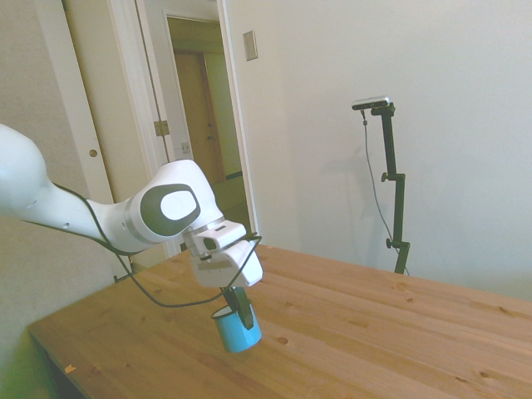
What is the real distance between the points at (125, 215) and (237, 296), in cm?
25.2
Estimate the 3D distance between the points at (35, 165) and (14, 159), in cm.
2.7
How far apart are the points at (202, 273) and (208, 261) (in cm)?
5.0
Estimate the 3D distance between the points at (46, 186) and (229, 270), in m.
0.311
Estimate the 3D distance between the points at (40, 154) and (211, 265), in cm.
34.2
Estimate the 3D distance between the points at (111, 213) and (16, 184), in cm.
19.7
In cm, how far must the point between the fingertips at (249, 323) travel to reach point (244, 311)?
3.5
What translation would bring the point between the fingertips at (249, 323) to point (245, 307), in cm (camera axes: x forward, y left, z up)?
-1.4, 0.7, 3.7
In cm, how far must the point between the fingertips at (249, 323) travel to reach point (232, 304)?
5.1
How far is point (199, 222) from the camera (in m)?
0.595
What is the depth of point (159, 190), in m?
0.530
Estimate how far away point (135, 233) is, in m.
0.534
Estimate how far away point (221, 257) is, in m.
0.596
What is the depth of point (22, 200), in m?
0.407
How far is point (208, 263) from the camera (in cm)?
65.2
